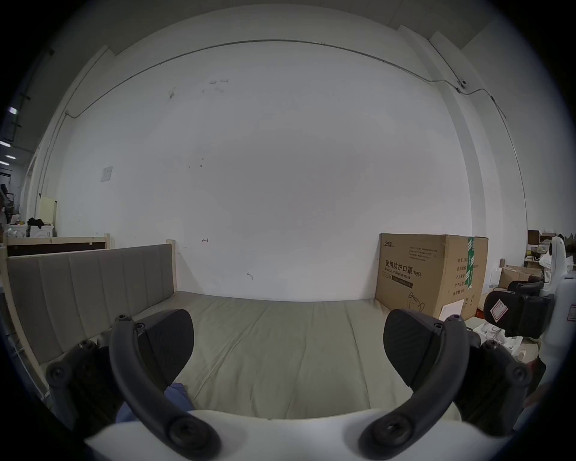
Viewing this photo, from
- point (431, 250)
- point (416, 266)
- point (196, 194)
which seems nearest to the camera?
point (431, 250)

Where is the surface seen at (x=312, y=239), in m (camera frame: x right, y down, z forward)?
(0.159, 0.053, 1.130)

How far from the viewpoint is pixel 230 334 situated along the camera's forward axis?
0.65 metres

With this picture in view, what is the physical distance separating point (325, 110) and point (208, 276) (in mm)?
1569

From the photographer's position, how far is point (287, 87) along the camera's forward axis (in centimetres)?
113.6

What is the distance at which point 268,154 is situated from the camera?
1126 millimetres

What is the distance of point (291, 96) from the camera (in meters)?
1.14

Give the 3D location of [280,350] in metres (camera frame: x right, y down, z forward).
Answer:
(-0.032, 0.467, 0.564)

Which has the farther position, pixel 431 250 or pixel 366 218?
pixel 366 218

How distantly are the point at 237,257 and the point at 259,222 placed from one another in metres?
0.28

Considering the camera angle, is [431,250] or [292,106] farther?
[292,106]

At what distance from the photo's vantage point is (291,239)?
112.5 cm

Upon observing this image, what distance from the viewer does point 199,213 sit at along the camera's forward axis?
1.11 meters

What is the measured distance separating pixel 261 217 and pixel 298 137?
0.65 meters

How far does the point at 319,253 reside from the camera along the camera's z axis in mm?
1130

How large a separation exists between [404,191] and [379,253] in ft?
1.83

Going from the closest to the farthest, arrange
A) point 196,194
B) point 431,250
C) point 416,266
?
point 431,250 < point 416,266 < point 196,194

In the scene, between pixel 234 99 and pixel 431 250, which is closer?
pixel 431 250

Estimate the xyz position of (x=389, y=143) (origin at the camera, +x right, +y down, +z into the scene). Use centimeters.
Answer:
(84.7, -73.5, 115.1)

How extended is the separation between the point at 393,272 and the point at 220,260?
116.6 cm

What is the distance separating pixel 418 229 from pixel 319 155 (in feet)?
3.33

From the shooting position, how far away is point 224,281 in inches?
43.57

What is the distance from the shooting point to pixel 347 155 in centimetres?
114.3
